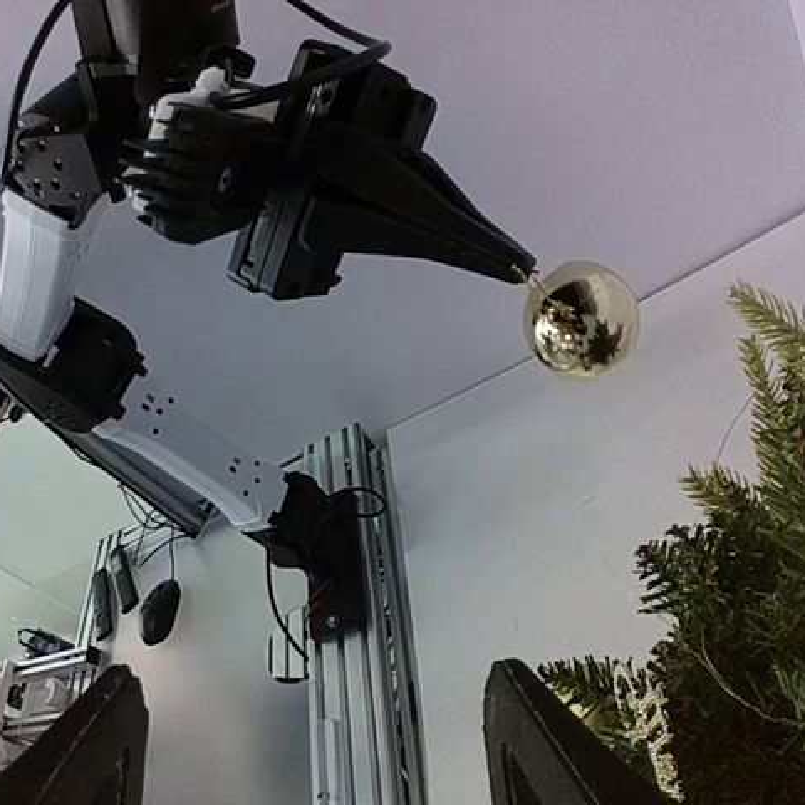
Please estimate how far the tree at (745, 587) lies ahead of the gripper tips along its pointing axis. I need it in centimetres.
=> About 4.5 centimeters.
If I wanted my jaws lined up with the tree at (745, 587), how far would I slide sideways (centimetres)?
=> 14.4 centimeters to the right.
